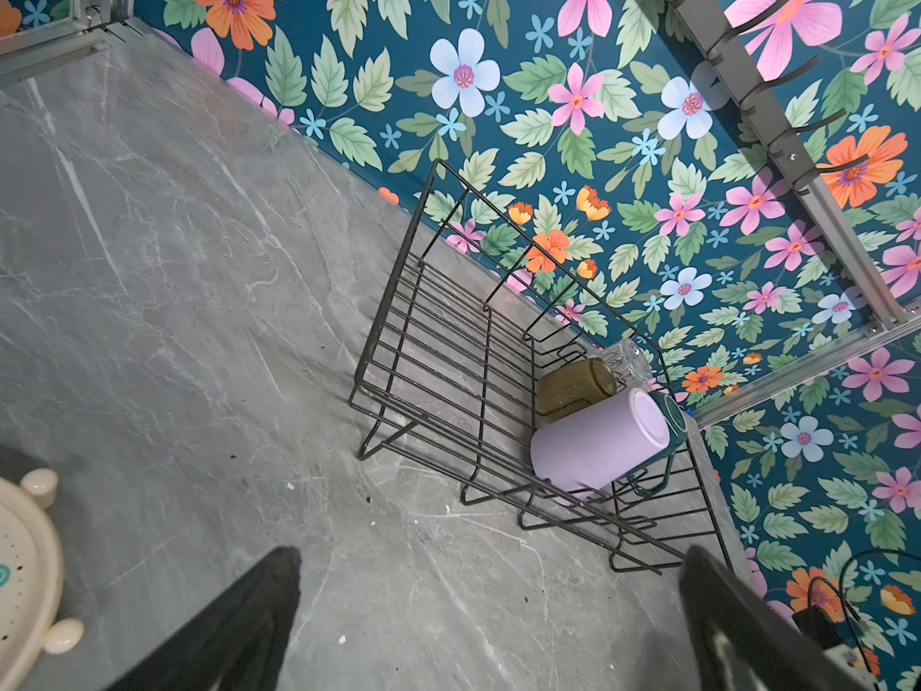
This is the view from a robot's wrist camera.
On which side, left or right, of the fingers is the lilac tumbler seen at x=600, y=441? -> Right, no doubt.
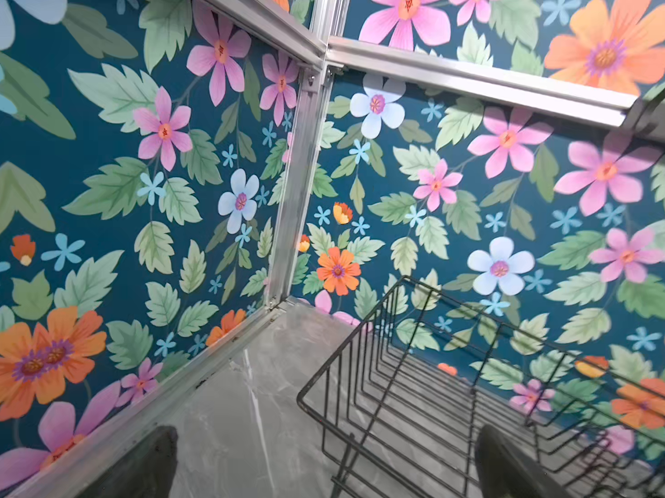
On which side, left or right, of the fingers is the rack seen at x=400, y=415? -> Right, no doubt.
